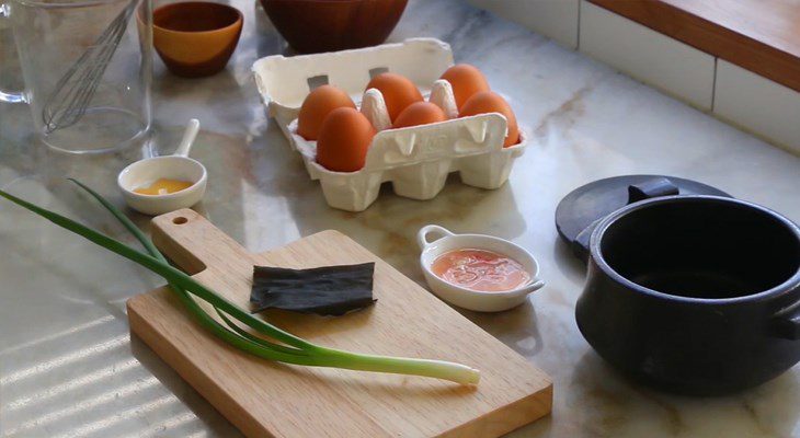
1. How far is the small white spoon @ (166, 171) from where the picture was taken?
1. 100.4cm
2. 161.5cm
2
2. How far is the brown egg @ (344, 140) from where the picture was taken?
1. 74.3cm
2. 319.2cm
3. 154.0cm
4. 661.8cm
3
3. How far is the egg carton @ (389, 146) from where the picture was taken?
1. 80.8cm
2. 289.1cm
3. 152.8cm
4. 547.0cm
3
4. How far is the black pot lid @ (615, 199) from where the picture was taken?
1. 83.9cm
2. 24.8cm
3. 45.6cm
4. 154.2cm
4
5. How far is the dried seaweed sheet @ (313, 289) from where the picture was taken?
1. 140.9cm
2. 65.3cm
1
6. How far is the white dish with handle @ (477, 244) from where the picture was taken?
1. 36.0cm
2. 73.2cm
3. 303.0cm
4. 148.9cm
4
